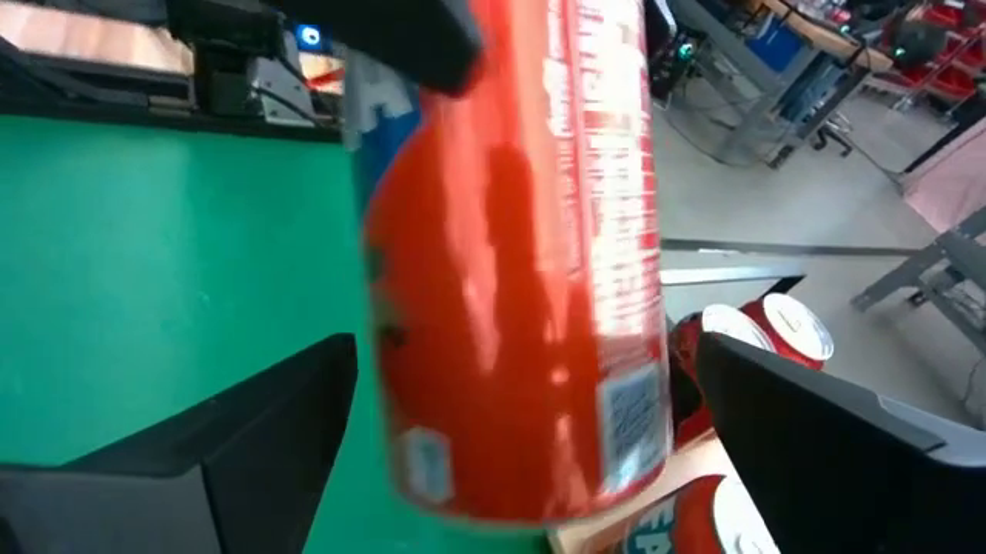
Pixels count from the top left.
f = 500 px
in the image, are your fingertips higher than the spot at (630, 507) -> Yes.
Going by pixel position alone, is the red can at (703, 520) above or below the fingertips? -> In the camera image, the red can at (703, 520) is below the fingertips.
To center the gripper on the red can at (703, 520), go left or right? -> I'd say right.
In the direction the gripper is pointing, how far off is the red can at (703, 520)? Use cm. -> Approximately 7.3 cm.
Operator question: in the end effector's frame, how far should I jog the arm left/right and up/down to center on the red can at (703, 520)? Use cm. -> Move the gripper 8.4 cm right and 12.5 cm down.
